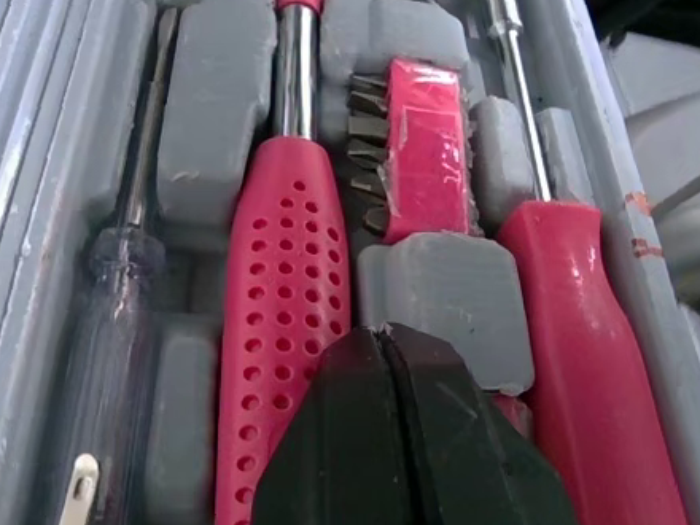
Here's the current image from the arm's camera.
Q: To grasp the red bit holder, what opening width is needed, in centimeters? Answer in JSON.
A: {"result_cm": 1.6}
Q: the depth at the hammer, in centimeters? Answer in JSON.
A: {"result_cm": 10.9}
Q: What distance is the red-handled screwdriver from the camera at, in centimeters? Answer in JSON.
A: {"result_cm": 10.9}
